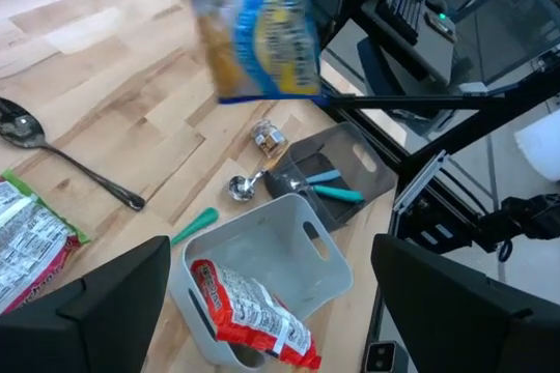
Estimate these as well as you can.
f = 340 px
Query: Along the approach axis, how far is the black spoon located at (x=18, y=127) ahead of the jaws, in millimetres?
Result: 266
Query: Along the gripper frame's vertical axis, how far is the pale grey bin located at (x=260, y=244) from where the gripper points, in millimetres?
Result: down by 174
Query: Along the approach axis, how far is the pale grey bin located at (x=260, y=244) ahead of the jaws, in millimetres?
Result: 315
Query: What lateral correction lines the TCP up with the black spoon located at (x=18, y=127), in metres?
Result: left by 0.254
